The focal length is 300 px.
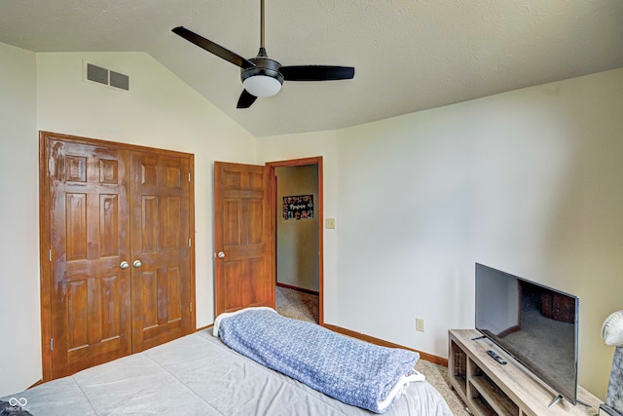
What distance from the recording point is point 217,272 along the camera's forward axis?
3.33 metres

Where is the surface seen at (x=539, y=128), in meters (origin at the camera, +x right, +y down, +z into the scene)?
(1.66, -0.58, 2.15)

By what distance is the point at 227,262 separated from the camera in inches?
135

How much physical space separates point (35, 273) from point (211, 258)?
1.51 metres

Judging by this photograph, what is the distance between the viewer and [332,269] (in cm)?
337

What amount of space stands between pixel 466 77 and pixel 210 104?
104 inches

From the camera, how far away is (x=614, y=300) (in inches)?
73.2

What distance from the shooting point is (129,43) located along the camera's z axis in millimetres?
2539

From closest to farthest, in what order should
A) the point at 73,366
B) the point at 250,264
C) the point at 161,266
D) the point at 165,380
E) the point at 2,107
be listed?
the point at 165,380 < the point at 2,107 < the point at 73,366 < the point at 161,266 < the point at 250,264

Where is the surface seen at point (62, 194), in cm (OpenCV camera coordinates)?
(-198, -11, 235)

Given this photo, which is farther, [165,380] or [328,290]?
[328,290]

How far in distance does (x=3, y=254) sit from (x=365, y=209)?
2.89 m

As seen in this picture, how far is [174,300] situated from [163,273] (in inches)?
12.7

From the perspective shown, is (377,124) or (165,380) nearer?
(165,380)

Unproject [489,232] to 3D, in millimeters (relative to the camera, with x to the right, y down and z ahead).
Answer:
(1429, 196, 2375)

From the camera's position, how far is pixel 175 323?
3.05 metres

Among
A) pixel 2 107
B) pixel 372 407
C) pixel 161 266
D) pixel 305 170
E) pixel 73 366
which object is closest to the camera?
pixel 372 407

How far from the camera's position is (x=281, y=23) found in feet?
6.96

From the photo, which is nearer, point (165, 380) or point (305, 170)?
point (165, 380)

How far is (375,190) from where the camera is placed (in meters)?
3.02

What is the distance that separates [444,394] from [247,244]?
2450mm

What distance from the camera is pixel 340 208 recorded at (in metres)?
3.29

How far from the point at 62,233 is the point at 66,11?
158cm
